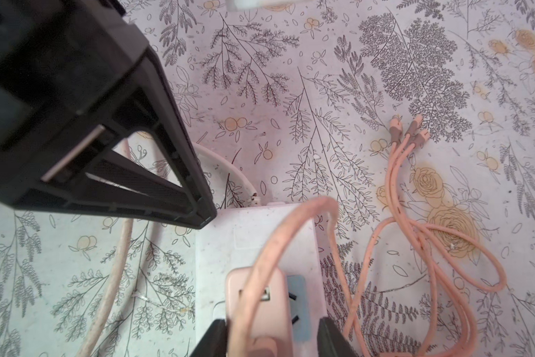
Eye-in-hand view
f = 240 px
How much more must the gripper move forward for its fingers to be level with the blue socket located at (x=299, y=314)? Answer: About 0.034 m along the axis.
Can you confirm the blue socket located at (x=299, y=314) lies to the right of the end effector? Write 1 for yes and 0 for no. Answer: 1
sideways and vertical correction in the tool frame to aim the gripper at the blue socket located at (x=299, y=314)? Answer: It's 0.018 m to the right and 0.032 m down.
